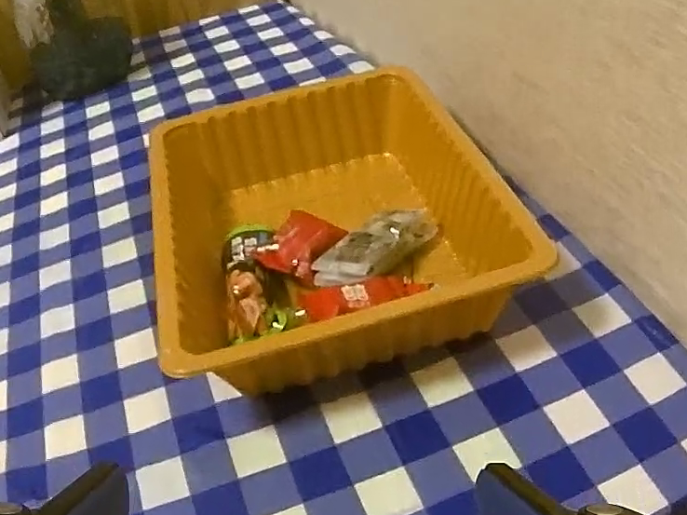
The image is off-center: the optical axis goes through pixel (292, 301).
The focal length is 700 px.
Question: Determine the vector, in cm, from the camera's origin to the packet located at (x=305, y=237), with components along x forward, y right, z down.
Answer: [45.2, 0.4, -4.5]

